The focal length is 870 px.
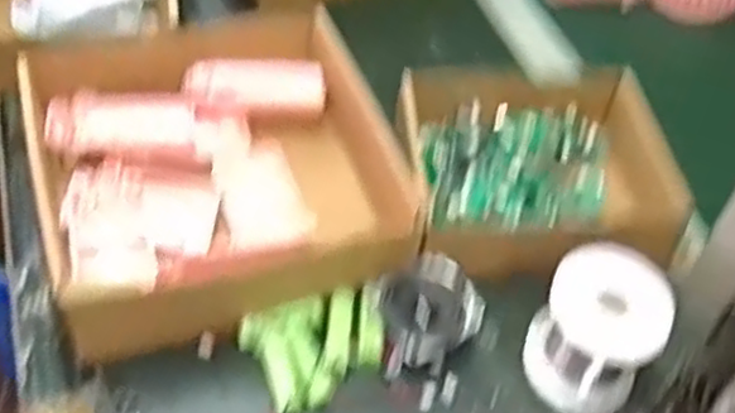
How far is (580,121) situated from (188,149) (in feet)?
0.900

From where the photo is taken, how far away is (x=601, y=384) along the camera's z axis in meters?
0.503

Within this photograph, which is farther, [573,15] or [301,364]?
[573,15]

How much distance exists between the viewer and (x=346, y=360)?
1.623 feet

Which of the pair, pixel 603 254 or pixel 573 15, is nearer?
pixel 603 254

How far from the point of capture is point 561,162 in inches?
23.62

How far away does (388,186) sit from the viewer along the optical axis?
51.6 cm

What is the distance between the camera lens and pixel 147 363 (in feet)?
1.629

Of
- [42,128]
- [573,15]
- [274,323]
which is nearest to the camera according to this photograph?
[274,323]

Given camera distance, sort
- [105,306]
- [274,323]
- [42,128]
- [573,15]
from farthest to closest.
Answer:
[573,15] → [42,128] → [274,323] → [105,306]

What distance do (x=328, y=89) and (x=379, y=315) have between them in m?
0.169

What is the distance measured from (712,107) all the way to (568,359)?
38.8 centimetres

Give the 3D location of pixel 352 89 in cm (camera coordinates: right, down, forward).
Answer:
(-1.0, -7.7, 57.0)

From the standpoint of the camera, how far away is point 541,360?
1.681ft

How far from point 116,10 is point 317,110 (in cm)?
17.8

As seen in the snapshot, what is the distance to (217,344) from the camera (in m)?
0.503

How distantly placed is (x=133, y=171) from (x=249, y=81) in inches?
4.08

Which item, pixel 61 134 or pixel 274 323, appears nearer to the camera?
pixel 274 323

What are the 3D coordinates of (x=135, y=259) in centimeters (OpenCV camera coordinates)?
(-13.9, 3.2, 52.2)

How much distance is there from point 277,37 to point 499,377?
28.9 cm

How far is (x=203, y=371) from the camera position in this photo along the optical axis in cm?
49.7

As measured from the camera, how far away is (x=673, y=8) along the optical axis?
0.778m

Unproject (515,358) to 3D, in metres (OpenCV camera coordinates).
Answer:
(0.087, 0.089, 0.514)
